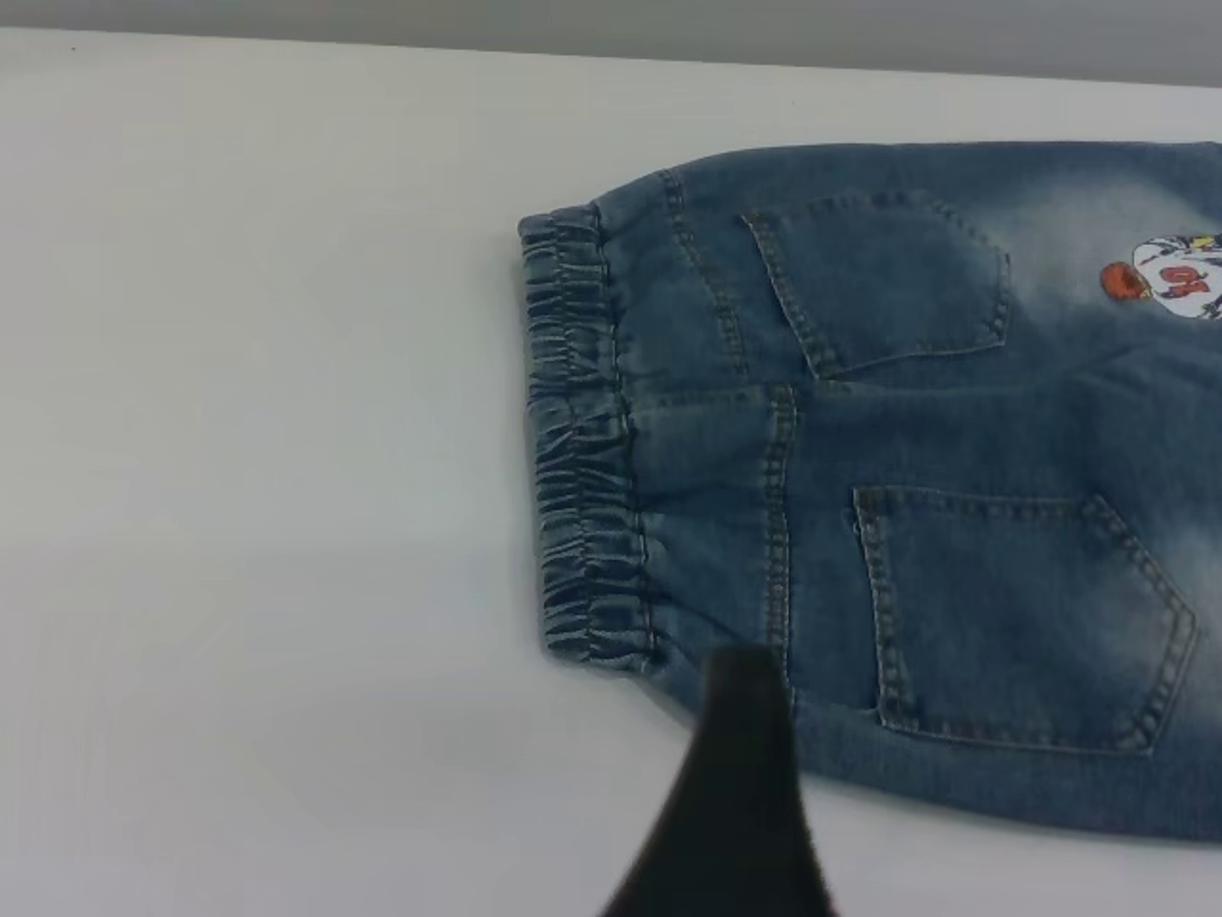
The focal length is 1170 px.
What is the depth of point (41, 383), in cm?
51.6
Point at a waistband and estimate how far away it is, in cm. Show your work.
Position in the image: (583, 440)
Opposite edges: (535, 445), (632, 435)
Apparent span = √((632 − 535)² + (445 − 435)²) = 98 px
True span ≈ 4.2 cm
Distance from the camera = focal length × true span ÷ apparent span = 1170 × 4.2 ÷ 98 = 50.1 cm
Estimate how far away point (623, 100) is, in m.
0.684
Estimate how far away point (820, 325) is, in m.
0.549
